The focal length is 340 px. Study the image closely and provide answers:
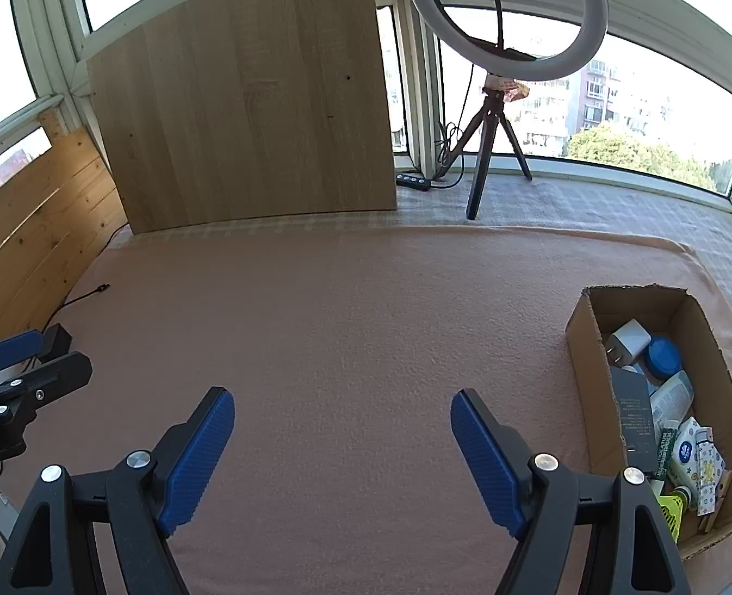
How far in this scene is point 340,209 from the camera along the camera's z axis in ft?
1.69

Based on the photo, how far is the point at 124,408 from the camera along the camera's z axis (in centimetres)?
30.2

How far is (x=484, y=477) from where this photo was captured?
81 millimetres

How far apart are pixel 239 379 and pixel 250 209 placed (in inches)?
12.68

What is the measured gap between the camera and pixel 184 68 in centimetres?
38.6

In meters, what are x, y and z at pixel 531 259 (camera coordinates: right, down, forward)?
(0.215, -0.050, 0.395)

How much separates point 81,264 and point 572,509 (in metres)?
0.80

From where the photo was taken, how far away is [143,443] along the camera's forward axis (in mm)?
272

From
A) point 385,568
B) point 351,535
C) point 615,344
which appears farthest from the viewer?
point 615,344

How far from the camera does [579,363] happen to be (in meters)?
0.27

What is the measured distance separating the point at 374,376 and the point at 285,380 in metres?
0.09

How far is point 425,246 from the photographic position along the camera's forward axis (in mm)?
434

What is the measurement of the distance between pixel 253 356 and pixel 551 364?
310 mm

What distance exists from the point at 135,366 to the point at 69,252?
388 mm

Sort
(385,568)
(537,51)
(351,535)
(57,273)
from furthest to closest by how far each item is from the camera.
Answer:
1. (57,273)
2. (537,51)
3. (351,535)
4. (385,568)

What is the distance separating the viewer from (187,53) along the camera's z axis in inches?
14.56

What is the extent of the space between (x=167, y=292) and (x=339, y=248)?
0.26 m

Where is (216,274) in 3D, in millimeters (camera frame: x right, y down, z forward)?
(-214, -34, 447)

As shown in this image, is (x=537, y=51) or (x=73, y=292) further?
(x=73, y=292)

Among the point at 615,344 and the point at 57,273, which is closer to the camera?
the point at 615,344

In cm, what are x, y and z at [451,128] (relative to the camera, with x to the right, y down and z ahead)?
(14.4, -27.7, 48.9)

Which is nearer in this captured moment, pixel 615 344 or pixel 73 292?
pixel 615 344

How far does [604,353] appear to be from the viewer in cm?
22.0
